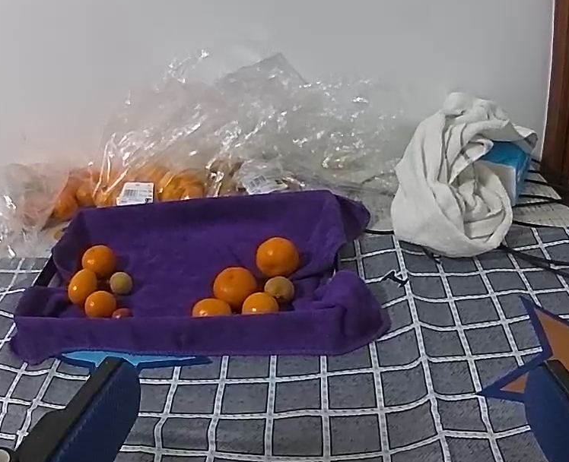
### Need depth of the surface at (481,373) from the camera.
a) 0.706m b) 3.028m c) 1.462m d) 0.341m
d) 0.341m

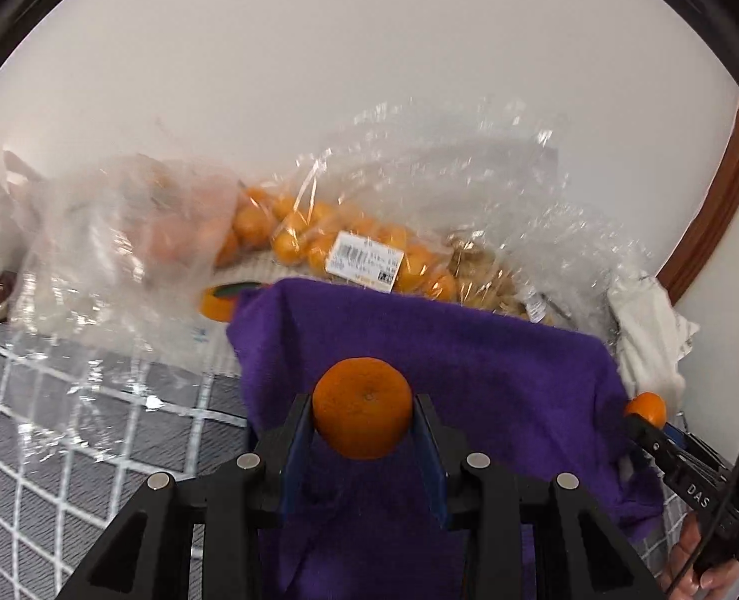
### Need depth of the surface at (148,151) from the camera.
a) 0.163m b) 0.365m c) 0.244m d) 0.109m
c) 0.244m

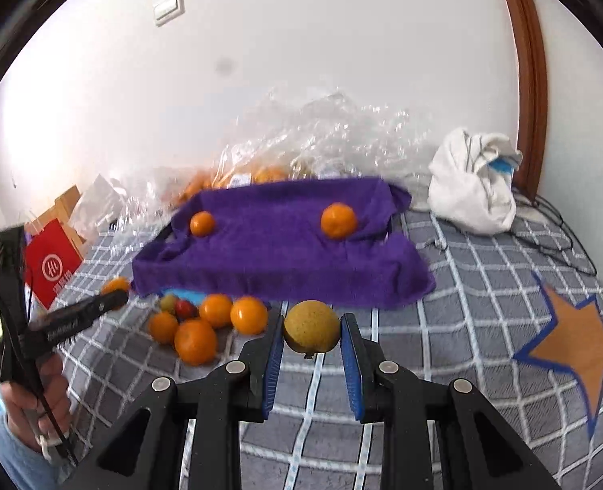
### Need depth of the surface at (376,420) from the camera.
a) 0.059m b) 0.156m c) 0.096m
a) 0.059m

